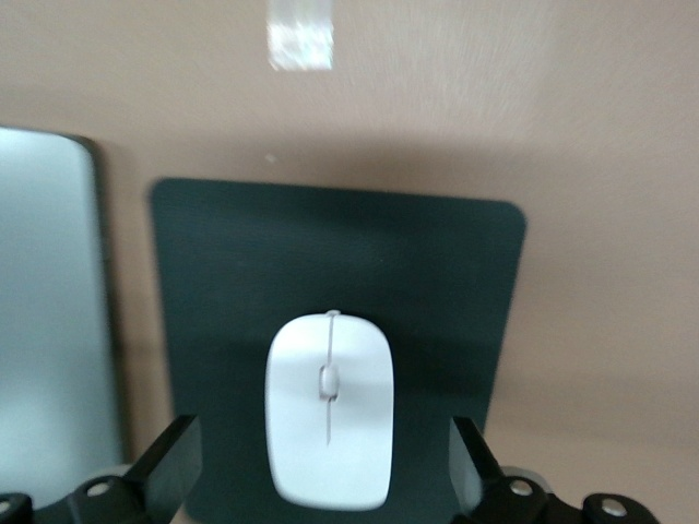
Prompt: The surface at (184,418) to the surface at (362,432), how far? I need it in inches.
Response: approx. 3.7 inches

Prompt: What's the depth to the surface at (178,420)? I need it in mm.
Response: approx. 142 millimeters

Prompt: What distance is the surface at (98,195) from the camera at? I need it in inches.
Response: approx. 7.3 inches

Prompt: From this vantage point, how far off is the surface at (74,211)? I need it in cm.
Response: approx. 18.1 centimeters

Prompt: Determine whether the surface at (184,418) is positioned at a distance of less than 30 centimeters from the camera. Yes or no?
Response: yes

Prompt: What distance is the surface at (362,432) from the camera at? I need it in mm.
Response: approx. 207 millimeters

